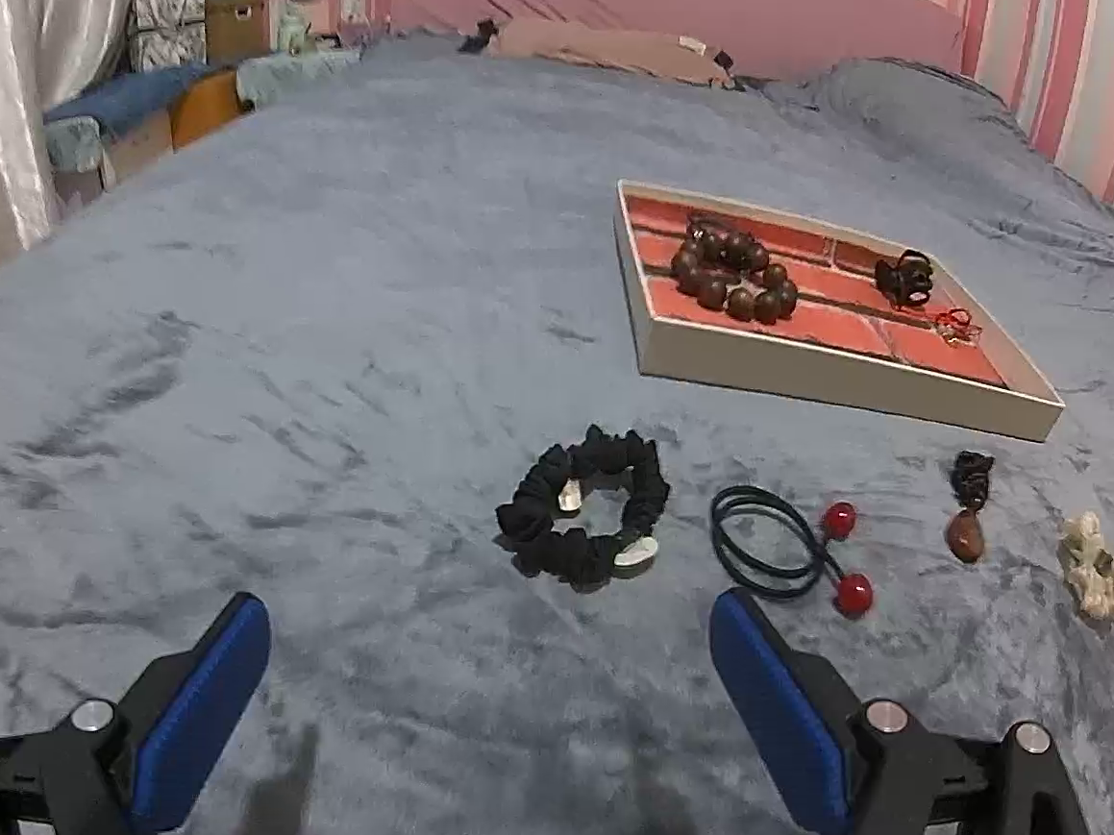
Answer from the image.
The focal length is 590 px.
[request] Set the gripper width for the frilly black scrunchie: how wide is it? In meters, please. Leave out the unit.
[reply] 0.048
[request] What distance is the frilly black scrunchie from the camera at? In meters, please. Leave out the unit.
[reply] 0.207
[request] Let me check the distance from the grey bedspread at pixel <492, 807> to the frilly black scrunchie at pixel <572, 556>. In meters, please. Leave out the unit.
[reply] 0.093
